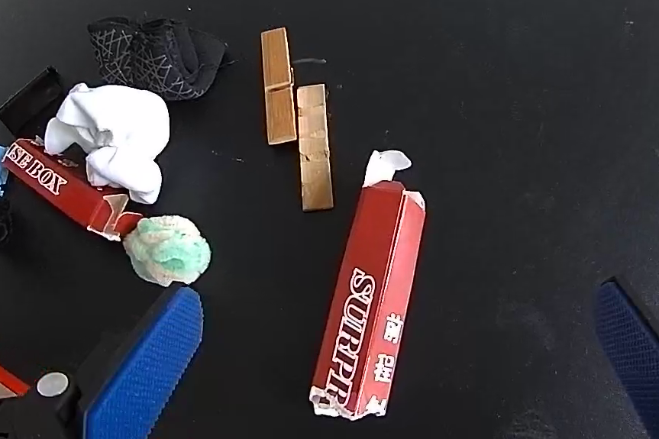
To be in the horizontal centre of the wrist-camera image, the white cloth located at (121,125) would need to be nudged to the right.
In this photo, the way the red box located at (363,339) must go, left or right, to reach the white cloth located at (121,125) is left.
The way the white cloth located at (121,125) must go, vertically in the frame, to land at the red box located at (363,339) is down.
